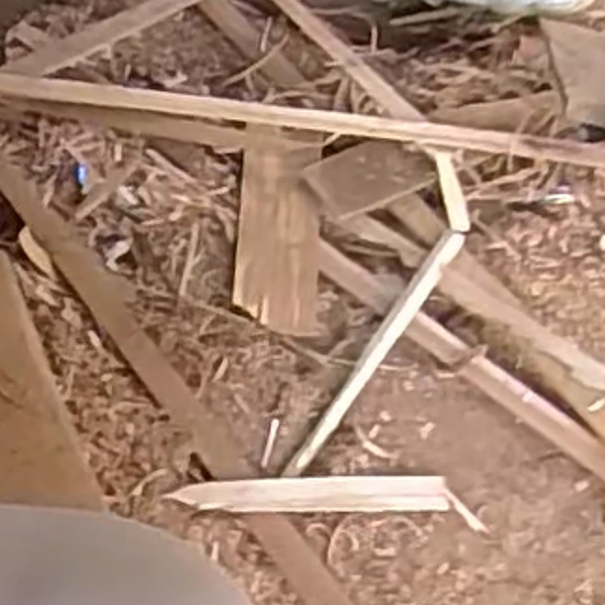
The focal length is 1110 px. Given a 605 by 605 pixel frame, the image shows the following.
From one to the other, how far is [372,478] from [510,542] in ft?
0.321

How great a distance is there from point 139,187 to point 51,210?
0.067 meters

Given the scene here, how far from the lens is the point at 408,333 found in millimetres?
783

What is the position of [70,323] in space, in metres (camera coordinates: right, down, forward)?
(-0.159, 0.015, 0.749)

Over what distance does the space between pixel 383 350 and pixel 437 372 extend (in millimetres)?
40

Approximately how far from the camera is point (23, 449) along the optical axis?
636 millimetres

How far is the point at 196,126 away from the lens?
84.6cm

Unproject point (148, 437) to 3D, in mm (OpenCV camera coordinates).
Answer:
(-99, 87, 706)

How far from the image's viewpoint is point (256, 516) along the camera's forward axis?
688 millimetres

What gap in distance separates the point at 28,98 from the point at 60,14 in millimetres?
116

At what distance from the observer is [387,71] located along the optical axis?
920 mm

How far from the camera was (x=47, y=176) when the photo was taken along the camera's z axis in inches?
32.49

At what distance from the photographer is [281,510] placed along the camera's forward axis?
27.30 inches

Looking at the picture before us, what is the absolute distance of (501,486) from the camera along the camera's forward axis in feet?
2.419

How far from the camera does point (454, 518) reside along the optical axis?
28.11 inches

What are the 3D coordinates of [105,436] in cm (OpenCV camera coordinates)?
(-12.6, 8.6, 70.2)
